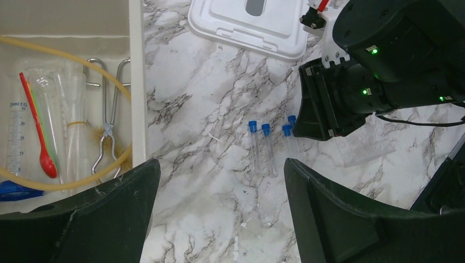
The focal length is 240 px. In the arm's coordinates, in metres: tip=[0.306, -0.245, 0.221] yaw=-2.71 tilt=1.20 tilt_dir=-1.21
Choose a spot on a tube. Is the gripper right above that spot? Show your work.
Tube: at (265, 127)
Where the gripper would land: (203, 192)
Error right in the picture ~ 0.092 m
Error up in the picture ~ 0.100 m
Picture right, in the arm's axes = (cos(yaw), sin(yaw)) = (cos(-2.71), sin(-2.71)) = (-0.908, -0.418)
Picture up, in the arm's axes = (-sin(yaw), cos(yaw)) = (0.418, -0.908)
Move = error right * picture right + error up * picture up = 0.092 * (-0.908, -0.418) + 0.100 * (0.418, -0.908) = (-0.042, -0.129) m
New position = tip + move = (0.306, -0.245) + (-0.042, -0.129) = (0.264, -0.374) m
Distance to move = sqrt((-0.042)**2 + (-0.129)**2) = 0.136 m
Lined up (within 0.02 m)? 0.136 >= 0.02, so no
